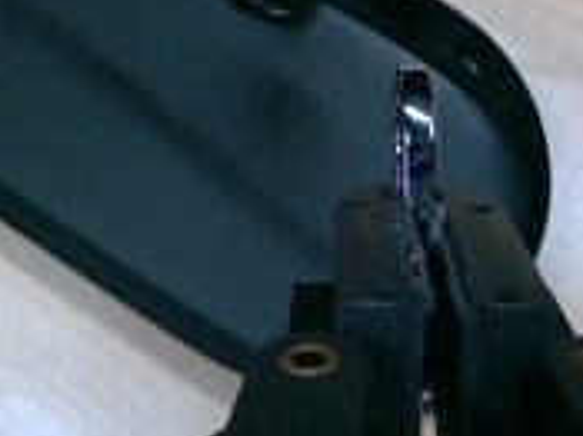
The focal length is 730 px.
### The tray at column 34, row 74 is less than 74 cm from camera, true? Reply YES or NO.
YES

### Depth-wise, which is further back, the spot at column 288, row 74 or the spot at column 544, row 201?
the spot at column 288, row 74

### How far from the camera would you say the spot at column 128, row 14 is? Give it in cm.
30.5 cm

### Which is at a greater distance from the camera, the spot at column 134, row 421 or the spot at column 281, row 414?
the spot at column 134, row 421

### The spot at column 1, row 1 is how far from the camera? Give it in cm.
31.2 cm

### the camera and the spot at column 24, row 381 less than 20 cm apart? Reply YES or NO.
NO

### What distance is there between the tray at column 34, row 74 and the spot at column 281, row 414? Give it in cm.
27.0 cm

